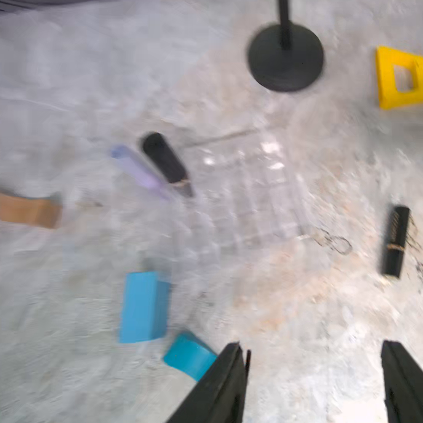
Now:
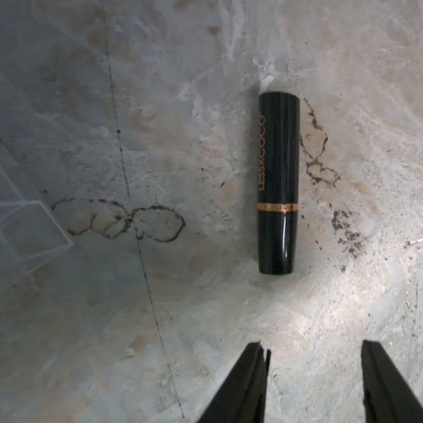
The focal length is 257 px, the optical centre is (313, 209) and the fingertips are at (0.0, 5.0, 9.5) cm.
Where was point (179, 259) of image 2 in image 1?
[345, 263]
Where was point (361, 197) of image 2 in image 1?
out of view
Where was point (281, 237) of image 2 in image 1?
[398, 260]
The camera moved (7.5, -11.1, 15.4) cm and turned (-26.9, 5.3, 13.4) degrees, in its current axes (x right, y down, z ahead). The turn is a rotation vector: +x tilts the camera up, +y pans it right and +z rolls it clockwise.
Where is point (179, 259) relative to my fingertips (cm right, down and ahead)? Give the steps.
Match in image 1: (345, 263)
Lens distortion: small
Without the rotation = (345, 263) rotated by (26.9, -5.3, -13.4) degrees = (319, 135)
Disparity in x = 319 - 179 = 140 px
Pixels from centre = 319 - 313 = 6 px
Depth = (focal length * move right - pixels from centre * move ahead) / disparity = (257 * 7.5 - 6 * 15.4) / 140 = (1927.5 - 92.4) / 140 = 1835.1 / 140 = 13.1 cm
Right of the camera: about -6.8 cm
Down from the camera: about 2.4 cm
From the fingertips = (right, down, depth) - fingertips = (-6.8, 2.4, 13.1) - (0.0, 5.0, 9.5) = (-6.8, -2.6, 3.6) cm
Between the fingers? no
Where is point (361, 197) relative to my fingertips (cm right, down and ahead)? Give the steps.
Match in image 1: out of view, so can't triangulate
Estimated depth: about 14.3 cm
Right of the camera = (x - centre x) * depth / focal length = (361 - 313) * 14.3 / 257 = 2.7 cm
Down from the camera = (y - centre y) * depth / focal length = (197 - 209) * 14.3 / 257 = -0.7 cm
From the fingertips = (right, down, depth) - fingertips = (2.7, -0.7, 14.3) - (0.0, 5.0, 9.5) = (2.7, -5.7, 4.8) cm
Between the fingers? no
